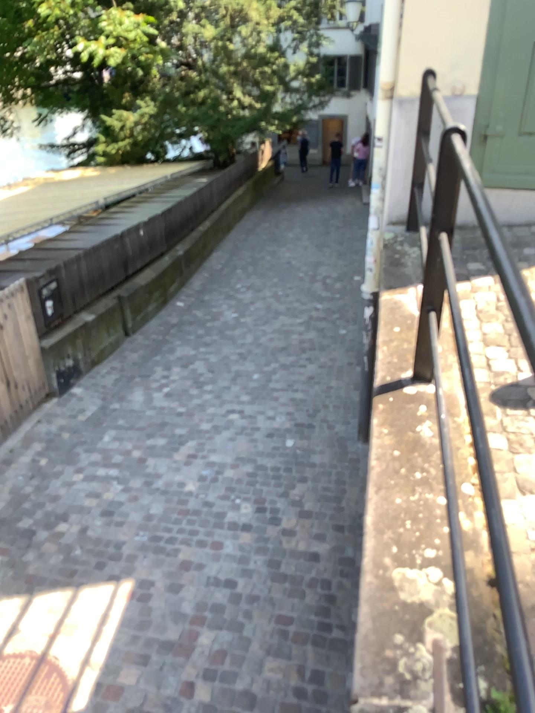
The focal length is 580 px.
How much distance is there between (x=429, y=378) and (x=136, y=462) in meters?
3.13

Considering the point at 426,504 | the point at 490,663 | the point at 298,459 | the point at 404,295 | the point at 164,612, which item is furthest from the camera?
the point at 298,459

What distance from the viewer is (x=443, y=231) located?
6.47ft

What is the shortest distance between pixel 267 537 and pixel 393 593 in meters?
2.52

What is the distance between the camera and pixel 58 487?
14.9ft

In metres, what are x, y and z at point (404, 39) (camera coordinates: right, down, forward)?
(0.80, -1.87, 3.45)

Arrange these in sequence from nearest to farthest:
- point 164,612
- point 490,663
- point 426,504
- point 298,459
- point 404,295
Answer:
1. point 490,663
2. point 426,504
3. point 404,295
4. point 164,612
5. point 298,459

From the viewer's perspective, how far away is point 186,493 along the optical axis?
4406 mm

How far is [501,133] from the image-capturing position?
11.3 ft

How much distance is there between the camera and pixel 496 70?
11.0ft

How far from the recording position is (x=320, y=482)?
14.7ft

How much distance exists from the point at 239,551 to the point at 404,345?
1993mm

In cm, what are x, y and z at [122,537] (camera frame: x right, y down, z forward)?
(-99, 124, 396)

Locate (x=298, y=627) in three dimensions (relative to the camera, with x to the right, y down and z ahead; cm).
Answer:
(16, 152, 325)

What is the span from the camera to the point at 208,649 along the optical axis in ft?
10.2

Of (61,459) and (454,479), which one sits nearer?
(454,479)

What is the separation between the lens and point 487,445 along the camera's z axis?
6.16ft

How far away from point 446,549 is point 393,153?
2.86 m

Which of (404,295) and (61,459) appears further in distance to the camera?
(61,459)

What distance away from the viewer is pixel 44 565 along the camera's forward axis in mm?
3746

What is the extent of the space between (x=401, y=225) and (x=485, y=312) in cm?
127

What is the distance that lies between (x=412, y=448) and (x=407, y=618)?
65 centimetres
